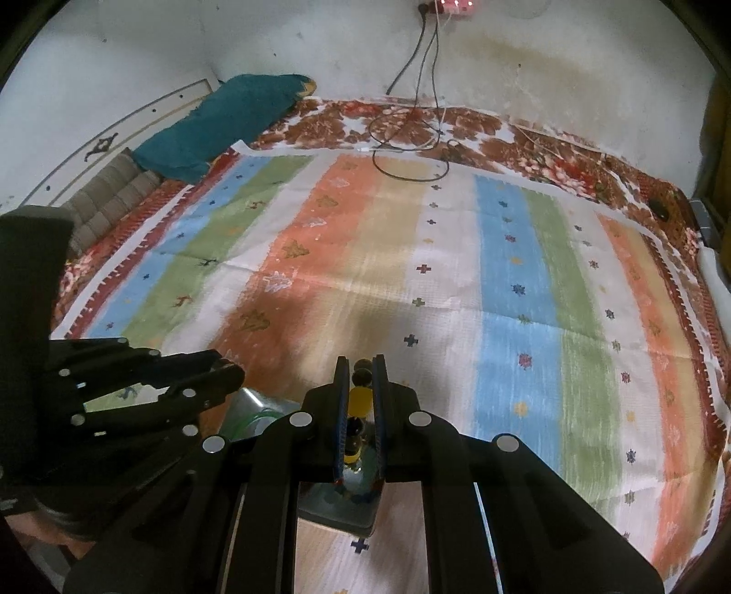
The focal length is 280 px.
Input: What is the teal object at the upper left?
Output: a pillow
Input: What is the distance between the camera and the box @ x=338, y=514?
Output: 200 mm
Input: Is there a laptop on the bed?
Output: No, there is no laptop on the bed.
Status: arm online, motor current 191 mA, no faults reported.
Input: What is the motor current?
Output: The motor current is 191 mA.
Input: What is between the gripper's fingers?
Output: a yellow and black object
Input: Estimate the true distance between point x=224, y=289 and the box @ x=338, y=514.
Output: 319 mm
Input: what is the distance from camera to point x=180, y=192 minus the distance to point x=581, y=452
Output: 362 mm
